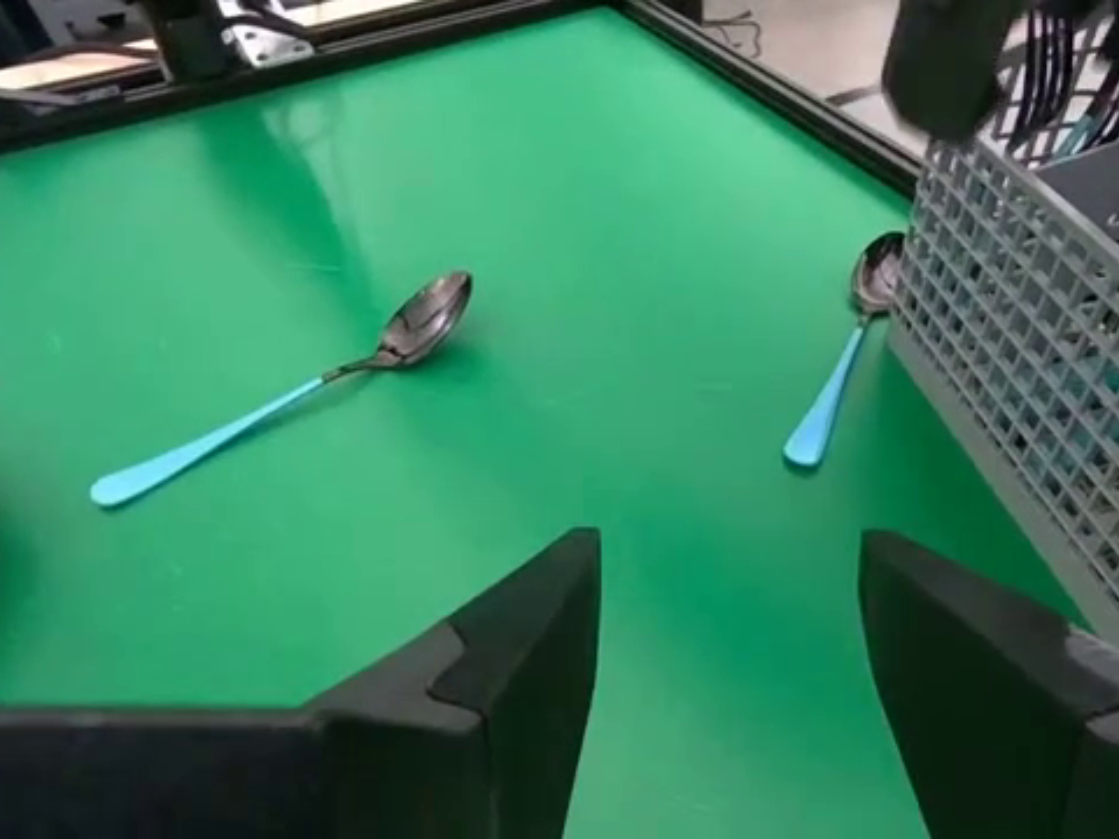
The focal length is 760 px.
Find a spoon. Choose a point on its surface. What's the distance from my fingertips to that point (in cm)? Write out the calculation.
Where the fingertips would meet: at (735, 553), depth: about 10.9 cm
Spoon: at (427, 315), depth: about 38.9 cm
Forward = object depth - fingertip depth = 38.9 - 10.9 = 28.0 cm
Right of the fingertips: about -13.1 cm
Down from the fingertips: about -7.4 cm
Distance = sqrt(forward^2 + right^2 + down^2) = sqrt(28.0^2 + (-13.1)^2 + (-7.4)^2) = 31.8 cm
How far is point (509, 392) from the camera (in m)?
0.383
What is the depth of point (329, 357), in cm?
40.3
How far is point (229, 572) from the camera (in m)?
0.315
